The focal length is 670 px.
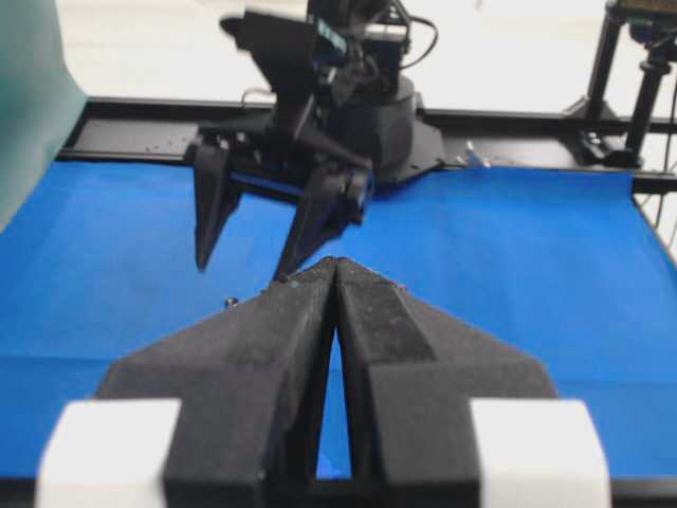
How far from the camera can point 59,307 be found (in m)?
0.557

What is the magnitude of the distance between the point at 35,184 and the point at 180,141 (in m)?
0.175

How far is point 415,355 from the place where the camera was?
0.223 ft

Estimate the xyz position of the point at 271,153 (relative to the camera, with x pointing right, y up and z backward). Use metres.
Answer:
(-0.037, 0.065, -0.458)

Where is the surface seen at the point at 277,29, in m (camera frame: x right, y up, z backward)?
(-0.031, 0.140, -0.426)

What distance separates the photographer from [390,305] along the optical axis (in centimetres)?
8.9

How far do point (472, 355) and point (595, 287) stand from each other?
0.581 metres

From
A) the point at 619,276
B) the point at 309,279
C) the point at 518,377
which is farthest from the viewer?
the point at 619,276

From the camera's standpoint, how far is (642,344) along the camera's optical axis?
54.5 cm

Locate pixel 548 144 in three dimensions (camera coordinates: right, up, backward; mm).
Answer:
(274, 130, -828)

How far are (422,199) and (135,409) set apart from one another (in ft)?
2.185

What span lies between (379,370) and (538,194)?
2.310 feet

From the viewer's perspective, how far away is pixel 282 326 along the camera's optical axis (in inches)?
3.08

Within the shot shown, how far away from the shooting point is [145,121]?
0.851 metres

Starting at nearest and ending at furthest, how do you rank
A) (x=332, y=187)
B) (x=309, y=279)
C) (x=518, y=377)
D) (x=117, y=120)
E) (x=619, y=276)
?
(x=518, y=377) → (x=309, y=279) → (x=332, y=187) → (x=619, y=276) → (x=117, y=120)

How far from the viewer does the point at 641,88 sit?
773 mm

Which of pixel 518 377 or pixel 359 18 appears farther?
pixel 359 18

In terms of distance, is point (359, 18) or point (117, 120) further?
point (117, 120)

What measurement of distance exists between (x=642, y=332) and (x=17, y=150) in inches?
24.34

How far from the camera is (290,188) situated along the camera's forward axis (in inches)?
18.25

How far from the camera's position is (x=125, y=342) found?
1.733 feet

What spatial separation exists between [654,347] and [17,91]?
2.142 feet
